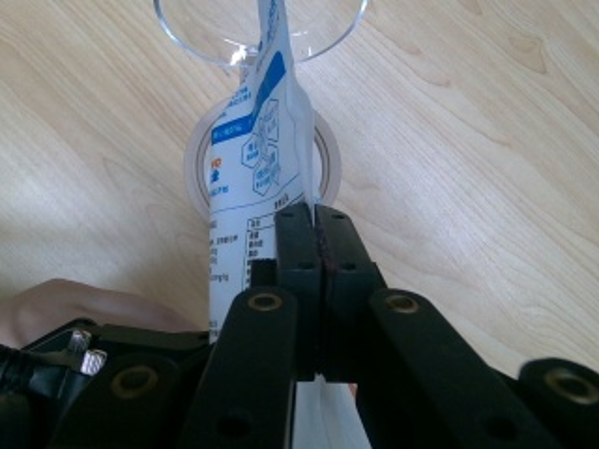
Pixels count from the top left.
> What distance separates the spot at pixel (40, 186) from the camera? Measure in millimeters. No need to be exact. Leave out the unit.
278
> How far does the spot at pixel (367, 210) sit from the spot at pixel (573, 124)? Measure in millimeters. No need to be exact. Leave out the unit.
175
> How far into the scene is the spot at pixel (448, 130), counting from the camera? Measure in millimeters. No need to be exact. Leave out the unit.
312
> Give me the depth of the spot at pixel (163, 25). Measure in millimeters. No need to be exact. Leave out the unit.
288
